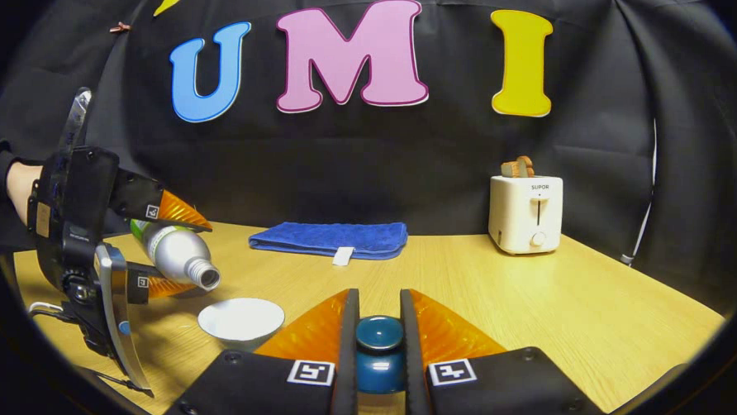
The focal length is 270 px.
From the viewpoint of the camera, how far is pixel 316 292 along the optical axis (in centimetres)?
37.1

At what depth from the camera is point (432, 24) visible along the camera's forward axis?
0.458m

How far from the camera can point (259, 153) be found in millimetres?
662

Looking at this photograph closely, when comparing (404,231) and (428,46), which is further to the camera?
(404,231)

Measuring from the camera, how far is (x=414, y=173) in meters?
0.622

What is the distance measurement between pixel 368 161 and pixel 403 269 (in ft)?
1.007

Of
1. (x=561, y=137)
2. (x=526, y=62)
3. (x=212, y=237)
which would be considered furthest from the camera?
(x=212, y=237)

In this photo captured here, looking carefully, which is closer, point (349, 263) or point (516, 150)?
point (349, 263)

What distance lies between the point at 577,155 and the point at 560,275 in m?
0.359

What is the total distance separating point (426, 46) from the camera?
1.595 ft

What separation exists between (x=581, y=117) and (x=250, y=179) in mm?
899

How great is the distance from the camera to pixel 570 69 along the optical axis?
415 millimetres

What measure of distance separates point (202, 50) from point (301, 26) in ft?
1.151

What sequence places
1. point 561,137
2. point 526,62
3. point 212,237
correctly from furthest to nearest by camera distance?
point 212,237 > point 561,137 > point 526,62

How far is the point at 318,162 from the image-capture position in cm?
64.8

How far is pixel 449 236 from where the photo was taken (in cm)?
66.3

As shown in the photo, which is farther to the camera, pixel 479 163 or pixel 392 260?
pixel 479 163

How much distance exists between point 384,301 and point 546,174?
1.679 ft

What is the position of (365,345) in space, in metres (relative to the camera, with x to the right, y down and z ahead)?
(-0.002, 0.064, 0.095)

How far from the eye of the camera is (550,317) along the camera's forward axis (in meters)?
0.233

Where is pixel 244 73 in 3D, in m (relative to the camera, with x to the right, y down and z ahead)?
(-0.347, -0.402, 0.576)

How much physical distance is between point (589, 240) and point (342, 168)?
68.3 centimetres

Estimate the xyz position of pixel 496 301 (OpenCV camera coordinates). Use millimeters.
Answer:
(166, 146, 304)
